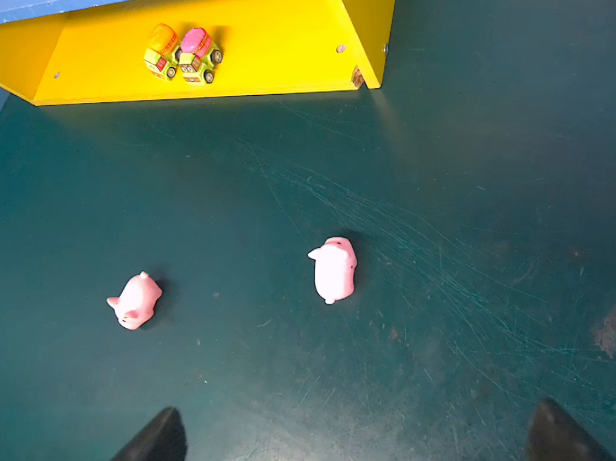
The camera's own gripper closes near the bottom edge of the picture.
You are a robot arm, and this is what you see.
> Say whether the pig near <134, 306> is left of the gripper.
Yep.
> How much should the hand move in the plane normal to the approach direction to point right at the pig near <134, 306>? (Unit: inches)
left: 7.4; down: 6.0
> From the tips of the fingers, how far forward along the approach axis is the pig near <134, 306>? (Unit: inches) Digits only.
8.6
